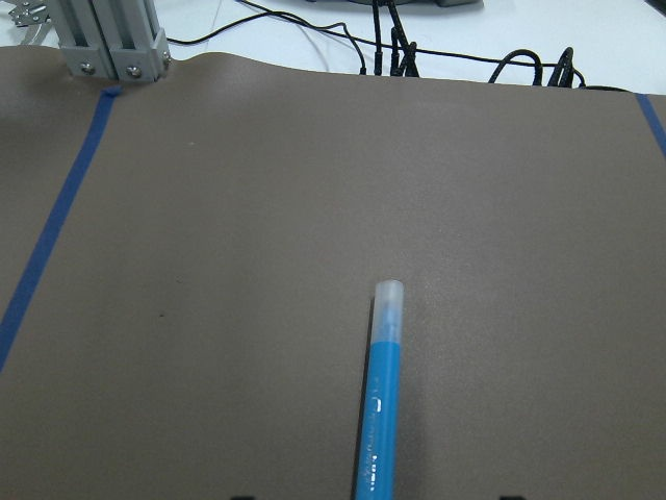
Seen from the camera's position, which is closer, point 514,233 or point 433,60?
point 514,233

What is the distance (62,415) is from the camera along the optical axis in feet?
0.714

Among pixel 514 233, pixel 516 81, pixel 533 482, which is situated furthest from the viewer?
pixel 516 81

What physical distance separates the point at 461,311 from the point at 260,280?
4.37 inches

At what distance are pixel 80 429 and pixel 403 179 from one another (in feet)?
0.744

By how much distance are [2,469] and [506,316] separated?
24.9 cm

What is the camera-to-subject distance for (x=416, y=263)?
27.8 centimetres

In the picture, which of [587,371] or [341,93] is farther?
[341,93]

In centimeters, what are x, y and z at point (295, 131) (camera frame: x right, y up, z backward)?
(-2.7, 8.1, -33.5)

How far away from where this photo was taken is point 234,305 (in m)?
0.255

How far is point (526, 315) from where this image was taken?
0.860ft

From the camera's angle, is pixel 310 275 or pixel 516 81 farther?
pixel 516 81

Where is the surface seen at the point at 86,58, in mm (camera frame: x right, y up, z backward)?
(-174, 134, -338)

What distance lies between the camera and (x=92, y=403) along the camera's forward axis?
0.726 feet

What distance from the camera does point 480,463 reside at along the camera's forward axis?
0.216m

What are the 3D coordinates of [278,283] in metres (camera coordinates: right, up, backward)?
(-0.030, -0.020, -0.264)

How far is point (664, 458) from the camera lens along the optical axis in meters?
0.222

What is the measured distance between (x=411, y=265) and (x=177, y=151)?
0.171m

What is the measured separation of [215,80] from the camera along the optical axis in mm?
359

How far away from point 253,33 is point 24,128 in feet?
1.102

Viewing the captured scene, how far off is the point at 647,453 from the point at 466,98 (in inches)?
10.22

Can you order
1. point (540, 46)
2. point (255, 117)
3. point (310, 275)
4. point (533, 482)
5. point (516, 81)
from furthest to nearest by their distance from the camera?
point (540, 46)
point (516, 81)
point (255, 117)
point (310, 275)
point (533, 482)

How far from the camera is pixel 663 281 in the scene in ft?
0.917
